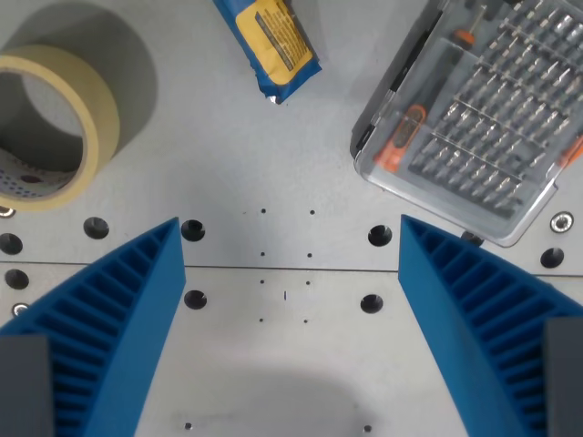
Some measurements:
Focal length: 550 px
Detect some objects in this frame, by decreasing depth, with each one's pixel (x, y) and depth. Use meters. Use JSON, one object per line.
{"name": "clear plastic screwdriver set", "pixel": [478, 133], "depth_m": 0.362}
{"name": "beige masking tape roll", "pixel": [23, 186], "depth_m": 0.355}
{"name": "blue yellow snack wrapper", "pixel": [281, 60], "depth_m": 0.331}

